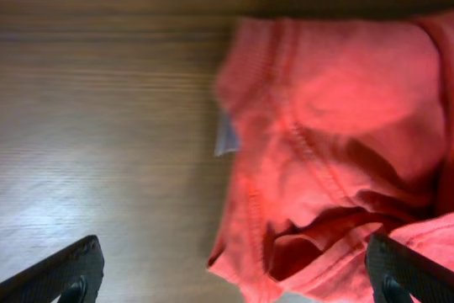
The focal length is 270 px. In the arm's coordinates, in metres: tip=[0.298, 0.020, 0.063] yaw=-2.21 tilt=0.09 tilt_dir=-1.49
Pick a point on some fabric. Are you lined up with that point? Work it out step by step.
Fabric: pixel (363, 101)
Going straight down, the gripper lands at: (227, 158)
Error right in the picture ~ 0.059 m
Error up in the picture ~ 0.043 m
Picture right, in the arm's axes = (cos(yaw), sin(yaw)) = (cos(-2.21), sin(-2.21)) = (-0.597, -0.803)
Picture up, in the arm's axes = (-sin(yaw), cos(yaw)) = (0.803, -0.597)
Move = error right * picture right + error up * picture up = 0.059 * (-0.597, -0.803) + 0.043 * (0.803, -0.597) = (-0.001, -0.073) m
Target = tip + move = (0.298, 0.020) + (-0.001, -0.073) = (0.297, -0.053) m
Length of the move = sqrt((-0.001)**2 + (-0.073)**2) = 0.073 m
Lined up (within 0.02 m)? 0.073 >= 0.02, so no
